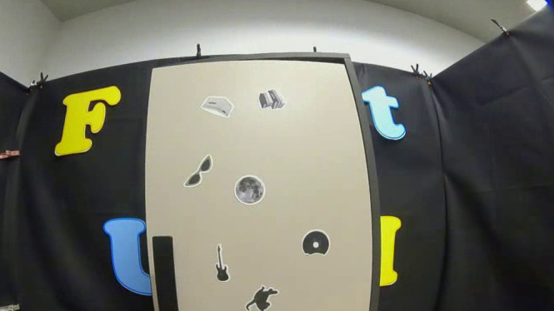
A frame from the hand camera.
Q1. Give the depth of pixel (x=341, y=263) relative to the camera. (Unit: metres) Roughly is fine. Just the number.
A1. 0.38

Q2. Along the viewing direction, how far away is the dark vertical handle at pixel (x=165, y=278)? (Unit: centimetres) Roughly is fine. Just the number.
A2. 35

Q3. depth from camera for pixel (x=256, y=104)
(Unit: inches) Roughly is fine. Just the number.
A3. 18

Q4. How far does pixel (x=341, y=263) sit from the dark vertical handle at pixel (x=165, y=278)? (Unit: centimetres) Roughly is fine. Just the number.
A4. 28

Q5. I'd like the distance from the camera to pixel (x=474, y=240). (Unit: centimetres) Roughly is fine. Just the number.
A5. 82

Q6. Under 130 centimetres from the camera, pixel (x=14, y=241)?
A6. Yes.

